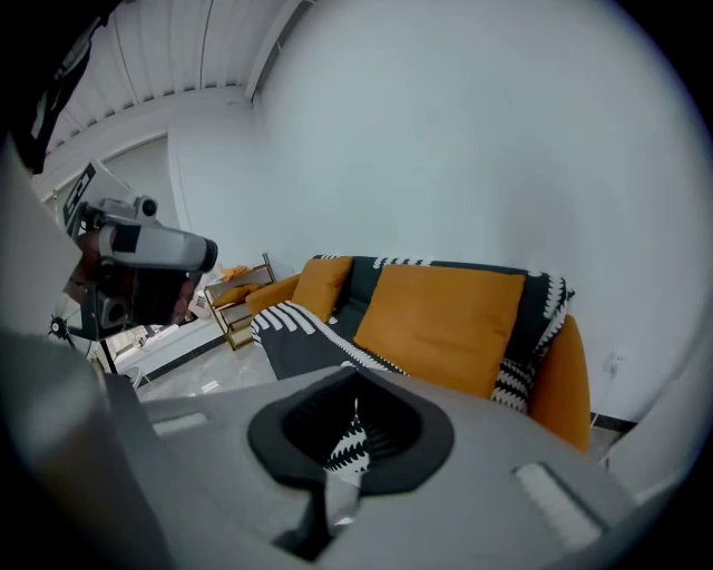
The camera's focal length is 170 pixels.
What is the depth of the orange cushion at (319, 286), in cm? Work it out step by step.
Physical size ≈ 33.3 cm
Endpoints: (310, 310), (330, 259)
Size in the image = √((330 − 310)² + (310 − 259)²) = 55 px
Distance from the camera = focal length × physical size / size in the image = 170 × 33.3 / 55 = 102.9 cm
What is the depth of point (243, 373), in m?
1.111
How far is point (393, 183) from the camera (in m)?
0.692
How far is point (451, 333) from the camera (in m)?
0.427
